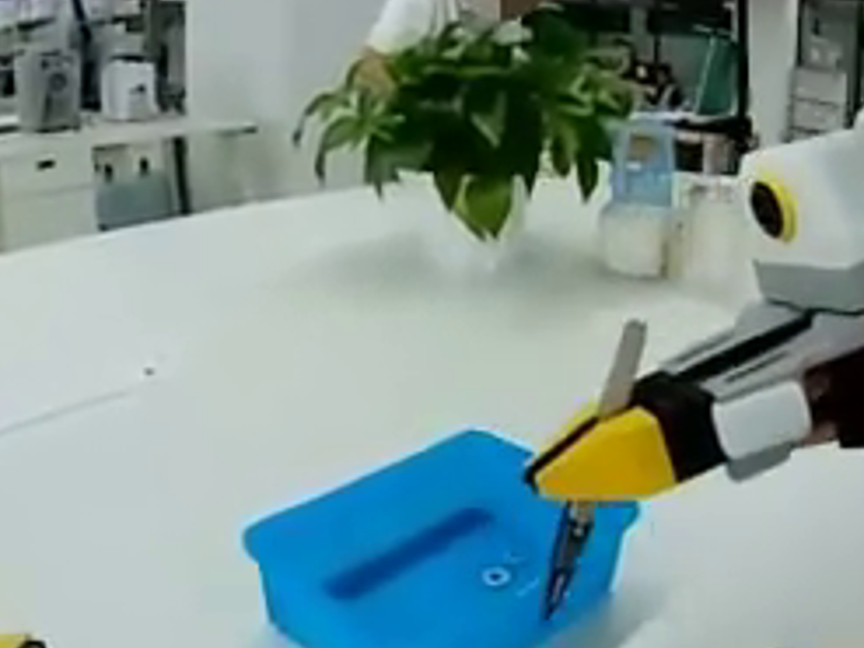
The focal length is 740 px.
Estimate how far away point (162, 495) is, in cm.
45.1
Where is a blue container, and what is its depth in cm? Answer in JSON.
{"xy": [407, 576], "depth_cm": 37.9}
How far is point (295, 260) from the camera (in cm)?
98.4
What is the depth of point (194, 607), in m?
0.352
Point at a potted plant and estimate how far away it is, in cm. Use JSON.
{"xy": [484, 106], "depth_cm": 78.6}
